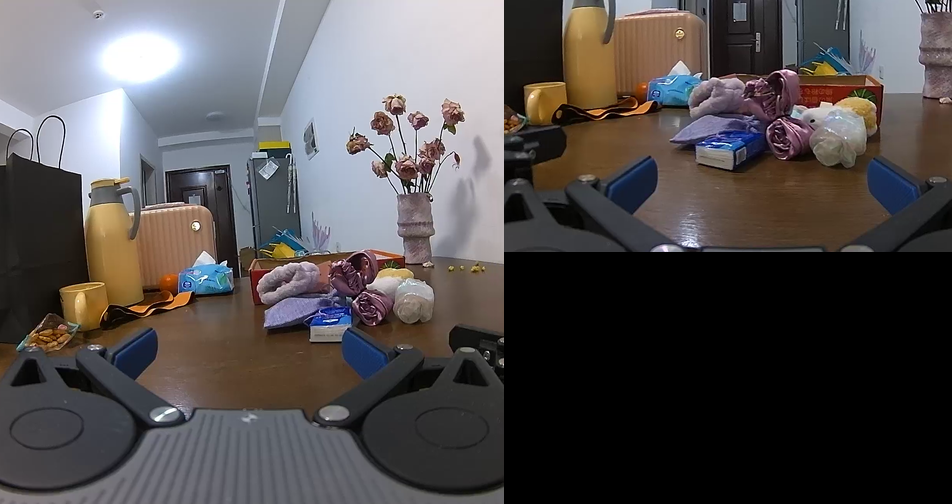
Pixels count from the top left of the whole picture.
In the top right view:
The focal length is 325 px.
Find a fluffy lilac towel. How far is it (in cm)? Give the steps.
Position in the image: (717, 96)
Edges: (714, 78), (718, 113)
Size in pixels = √((718 − 714)² + (113 − 78)²) = 35 px
Actual size ≈ 5.0 cm
Distance = focal length × actual size ÷ size in pixels = 325 × 5.0 ÷ 35 = 46.4 cm
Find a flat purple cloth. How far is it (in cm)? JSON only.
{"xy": [711, 130], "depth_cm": 41.4}
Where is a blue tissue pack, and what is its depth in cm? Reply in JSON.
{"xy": [730, 150], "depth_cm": 34.0}
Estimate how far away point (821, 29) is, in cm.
334.6
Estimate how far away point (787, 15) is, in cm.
501.4
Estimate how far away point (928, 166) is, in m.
0.333
